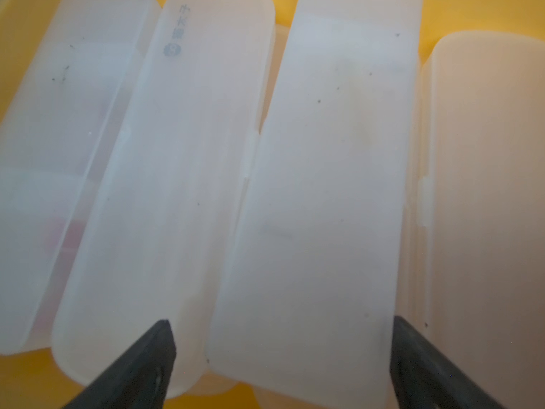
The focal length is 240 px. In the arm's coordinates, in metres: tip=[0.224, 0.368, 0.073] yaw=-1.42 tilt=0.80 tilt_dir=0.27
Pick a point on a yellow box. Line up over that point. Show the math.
Yellow box: at (525, 4)
Going straight down, the gripper lands at: (277, 331)
Error right in the image: about 0.138 m
Error up in the image: about 0.155 m
Image right, in the arm's axes = (cos(yaw), sin(yaw)) = (cos(-1.42), sin(-1.42)) = (0.150, -0.989)
Image up, in the arm's axes = (-sin(yaw), cos(yaw)) = (0.989, 0.150)
Move = error right * image right + error up * image up = 0.138 * (0.150, -0.989) + 0.155 * (0.989, 0.150) = (0.174, -0.113) m
New position = tip + move = (0.224, 0.368) + (0.174, -0.113) = (0.398, 0.255) m
Distance to move = sqrt(0.174^2 + (-0.113)^2) = 0.207 m
Already lined up (within 0.02 m)? 0.207 >= 0.02, so no
